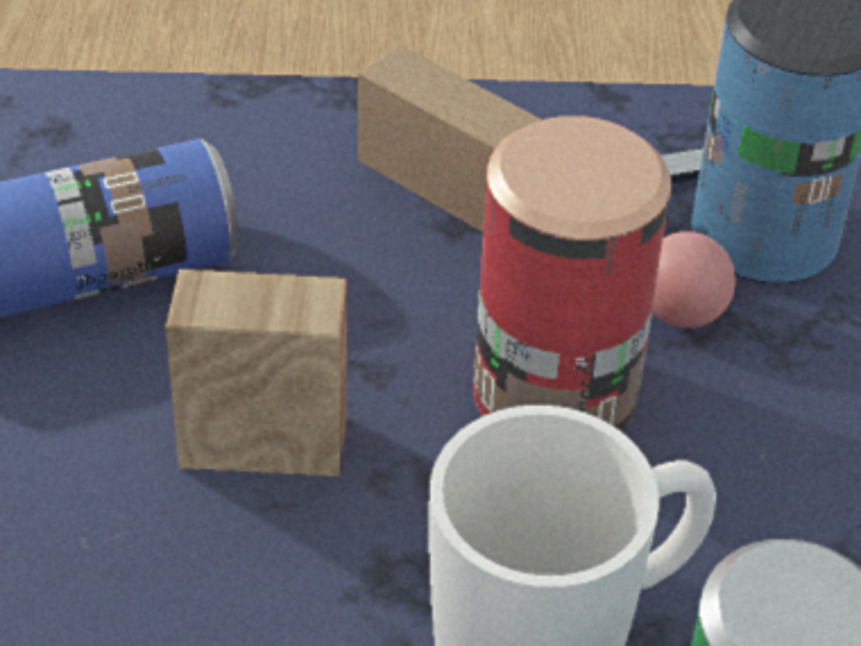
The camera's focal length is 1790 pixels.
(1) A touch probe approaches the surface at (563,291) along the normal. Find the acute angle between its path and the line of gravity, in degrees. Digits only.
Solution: 90
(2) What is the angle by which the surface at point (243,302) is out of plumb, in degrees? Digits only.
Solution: 90
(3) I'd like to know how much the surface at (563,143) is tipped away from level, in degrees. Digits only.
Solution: 0
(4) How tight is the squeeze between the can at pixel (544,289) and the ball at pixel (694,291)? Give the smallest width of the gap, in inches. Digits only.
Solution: 0.9
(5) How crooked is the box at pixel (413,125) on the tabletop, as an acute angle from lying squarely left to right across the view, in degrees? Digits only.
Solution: 40
